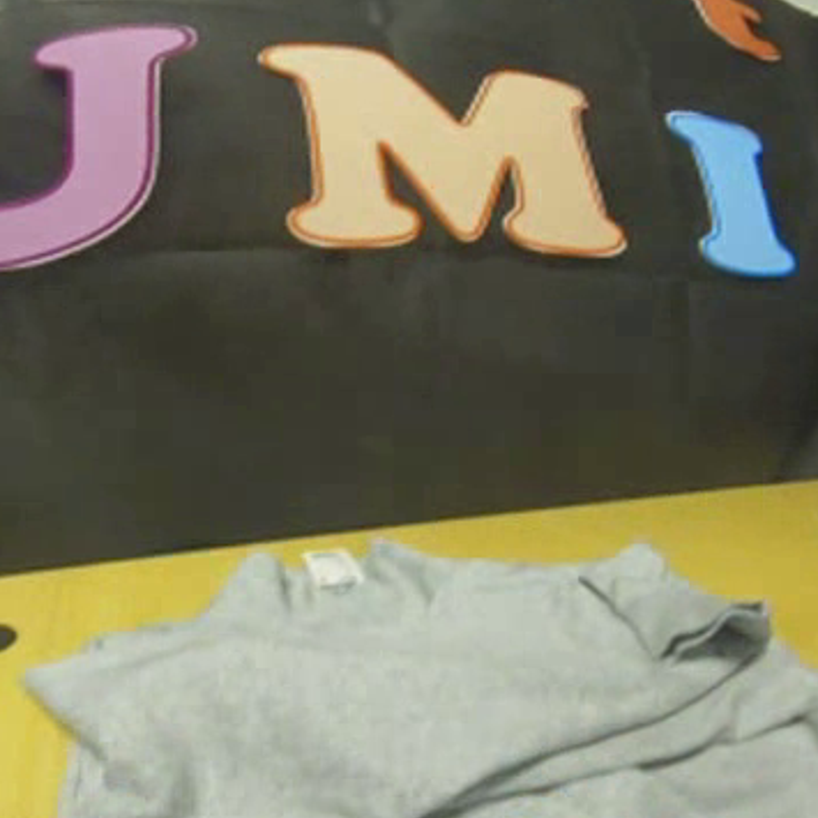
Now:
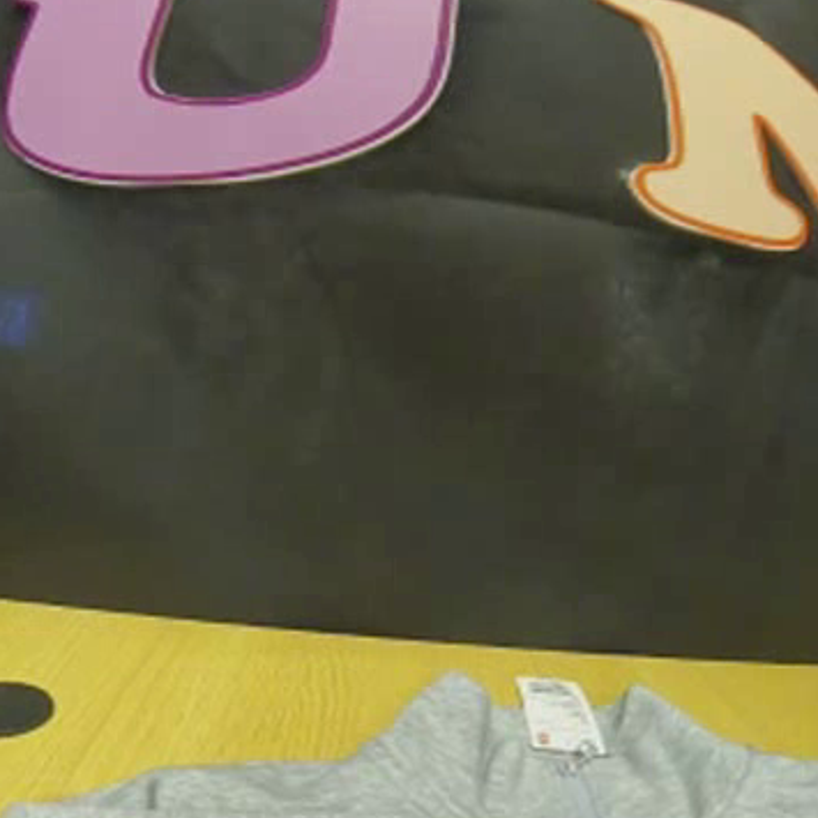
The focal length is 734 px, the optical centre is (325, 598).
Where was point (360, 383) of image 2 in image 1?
[146, 384]
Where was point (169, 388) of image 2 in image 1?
[15, 415]
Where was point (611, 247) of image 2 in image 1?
[287, 266]
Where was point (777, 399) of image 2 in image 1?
[443, 331]
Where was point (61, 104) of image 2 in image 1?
out of view
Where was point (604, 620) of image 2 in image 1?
[360, 510]
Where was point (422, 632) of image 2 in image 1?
[235, 546]
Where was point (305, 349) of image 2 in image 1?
[103, 369]
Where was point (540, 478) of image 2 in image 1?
[286, 422]
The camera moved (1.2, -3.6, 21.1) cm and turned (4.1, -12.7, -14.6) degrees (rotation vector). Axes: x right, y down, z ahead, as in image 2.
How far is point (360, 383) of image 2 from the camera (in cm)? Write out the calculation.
Same point in image 1: (146, 384)
Lens distortion: too large to triangulate
Estimated depth ≈ 45.7 cm
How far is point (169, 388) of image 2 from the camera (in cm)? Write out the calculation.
Same point in image 1: (15, 415)
Lens distortion: too large to triangulate
Estimated depth ≈ 46.5 cm
